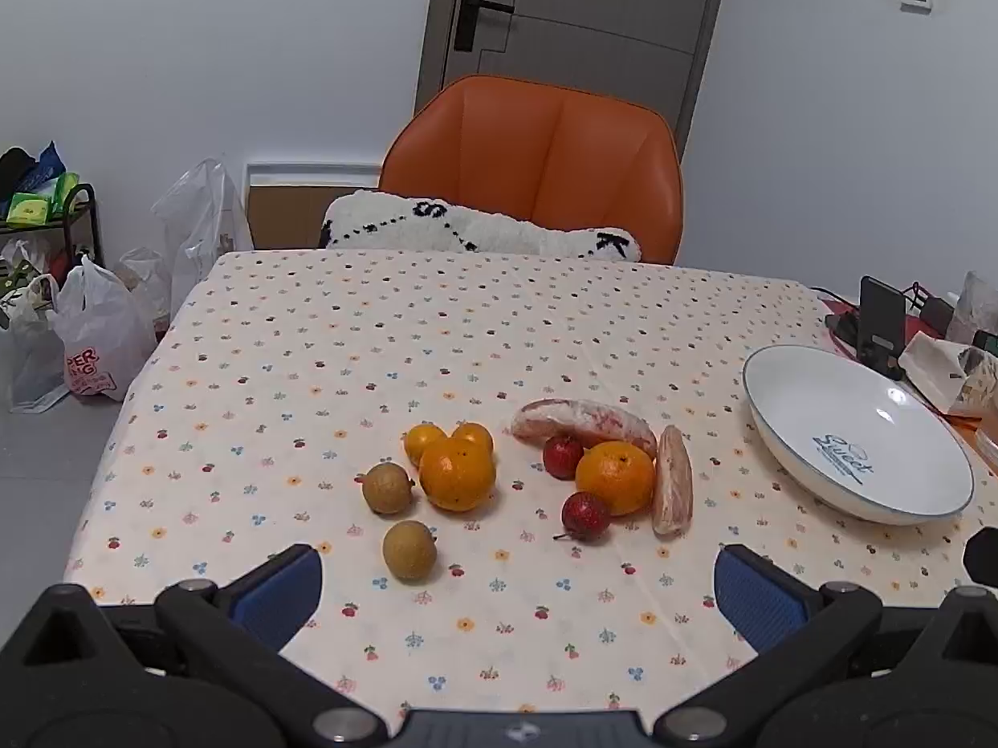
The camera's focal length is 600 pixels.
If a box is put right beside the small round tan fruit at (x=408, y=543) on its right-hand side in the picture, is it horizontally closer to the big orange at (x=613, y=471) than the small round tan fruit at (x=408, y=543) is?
yes
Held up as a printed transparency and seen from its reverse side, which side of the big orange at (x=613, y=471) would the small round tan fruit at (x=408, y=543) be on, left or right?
right
